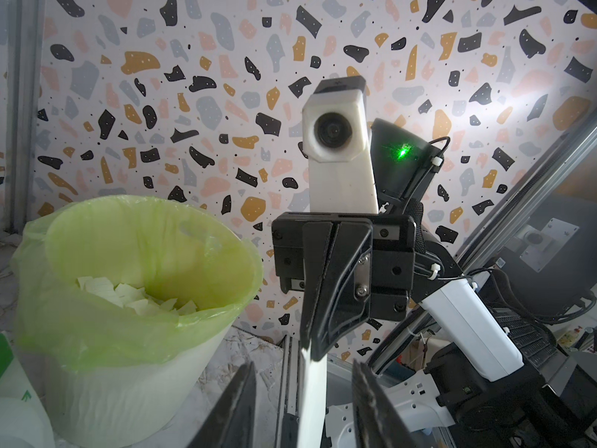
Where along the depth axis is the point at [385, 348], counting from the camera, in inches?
About 29.1 inches.
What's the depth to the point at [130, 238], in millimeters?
About 443 millimeters.
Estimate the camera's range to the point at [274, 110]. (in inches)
About 21.7 inches.
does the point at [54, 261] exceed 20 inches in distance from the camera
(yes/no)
No.
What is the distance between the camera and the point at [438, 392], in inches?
About 13.4 inches.
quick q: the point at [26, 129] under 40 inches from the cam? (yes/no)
Yes.
